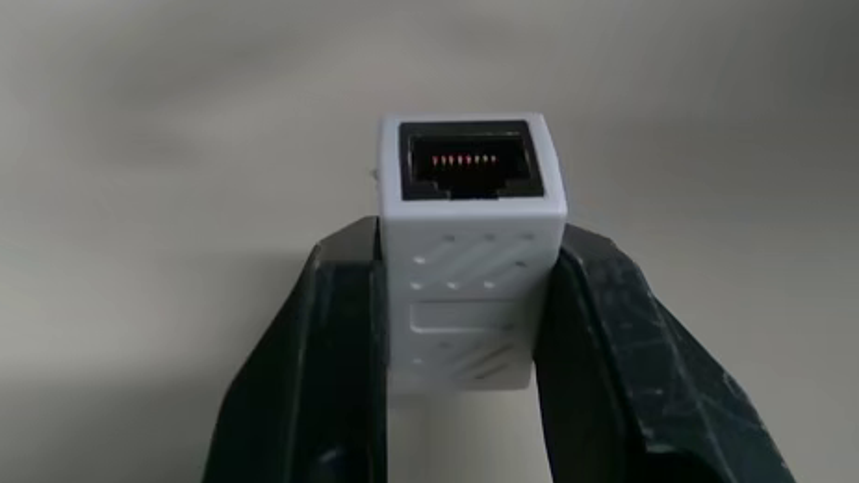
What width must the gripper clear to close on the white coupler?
0.8 inches

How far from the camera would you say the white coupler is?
3.2 inches

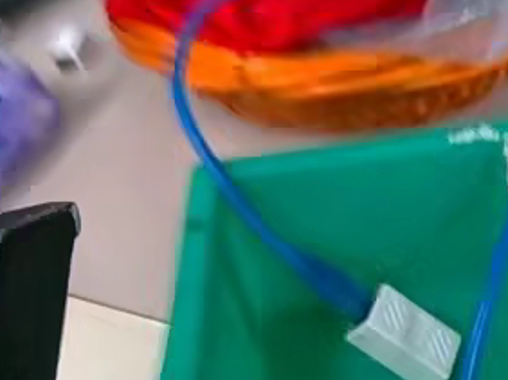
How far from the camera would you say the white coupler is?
9.2 inches

